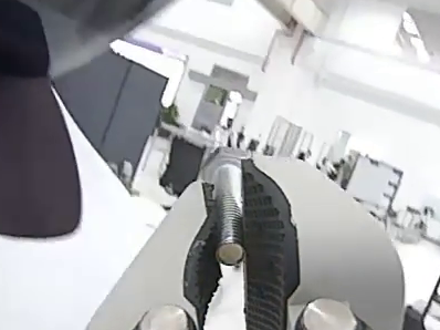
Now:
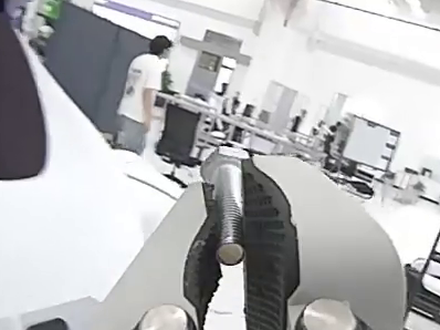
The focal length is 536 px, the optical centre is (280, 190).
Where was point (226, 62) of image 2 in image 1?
[232, 97]
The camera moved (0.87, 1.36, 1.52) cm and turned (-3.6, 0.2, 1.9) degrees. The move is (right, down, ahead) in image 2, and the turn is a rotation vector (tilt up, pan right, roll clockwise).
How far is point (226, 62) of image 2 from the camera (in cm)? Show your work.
In image 1: (232, 97)
Lens distortion: small
Without the rotation = (232, 97) rotated by (3.6, -0.2, -1.9) degrees = (226, 64)
Shift in y = 64 - 62 = 2 px, too small to triangulate
Depth by eye ~ 726.5 cm
